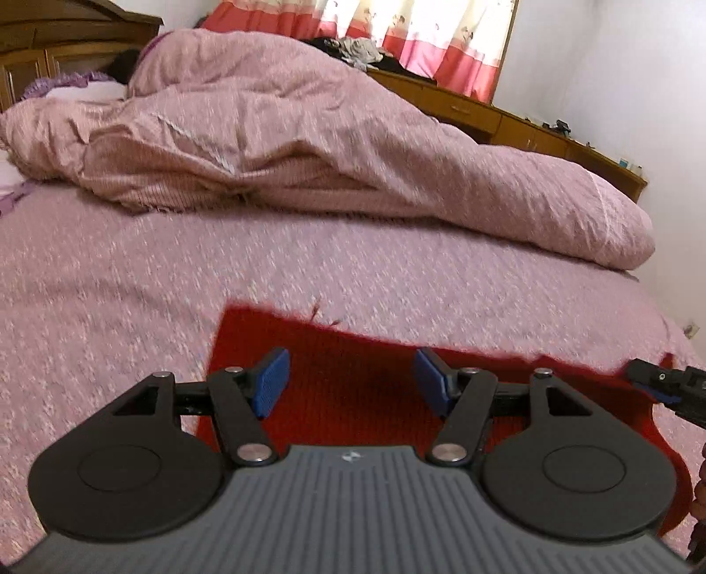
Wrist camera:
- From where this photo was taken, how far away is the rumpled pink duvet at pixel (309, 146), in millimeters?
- Depth: 444 millimeters.
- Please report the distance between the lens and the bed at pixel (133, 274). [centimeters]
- Estimated at 31.5 centimeters.
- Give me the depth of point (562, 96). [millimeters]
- Its depth is about 2012 millimeters.
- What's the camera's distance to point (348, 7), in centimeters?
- Estimated at 190.3 centimeters.
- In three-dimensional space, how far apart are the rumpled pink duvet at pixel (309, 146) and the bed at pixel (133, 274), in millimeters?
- Straight line: 292 millimeters.
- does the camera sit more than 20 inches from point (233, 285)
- no
